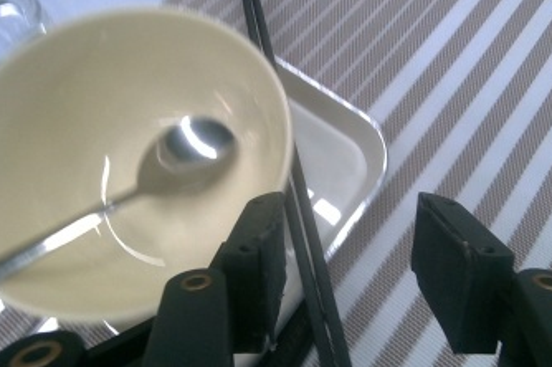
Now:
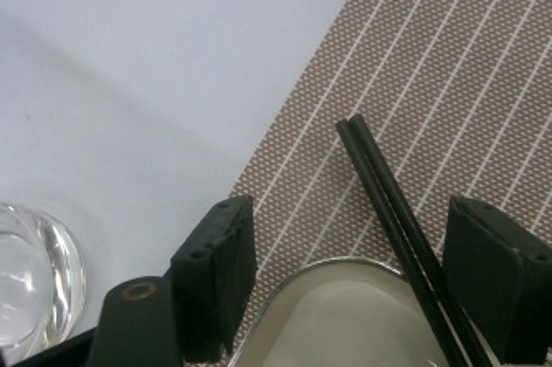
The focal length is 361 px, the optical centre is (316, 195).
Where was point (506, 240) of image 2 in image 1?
on the gripper
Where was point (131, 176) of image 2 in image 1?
out of view
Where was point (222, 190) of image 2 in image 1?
[150, 6]
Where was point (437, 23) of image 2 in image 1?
out of view
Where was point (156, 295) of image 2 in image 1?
on the gripper
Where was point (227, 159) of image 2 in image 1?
out of view
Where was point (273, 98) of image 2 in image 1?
out of view
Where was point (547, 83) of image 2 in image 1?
out of view
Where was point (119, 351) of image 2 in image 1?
on the gripper
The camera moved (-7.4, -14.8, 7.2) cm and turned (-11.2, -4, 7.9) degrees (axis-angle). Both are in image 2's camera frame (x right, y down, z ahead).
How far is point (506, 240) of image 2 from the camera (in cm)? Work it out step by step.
Same point in image 1: it moves with the camera, so can't triangulate
Depth by eye ≈ 7.3 cm
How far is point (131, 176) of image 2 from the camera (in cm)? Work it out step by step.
Same point in image 1: out of view, so can't triangulate
Depth by eye ≈ 14.2 cm
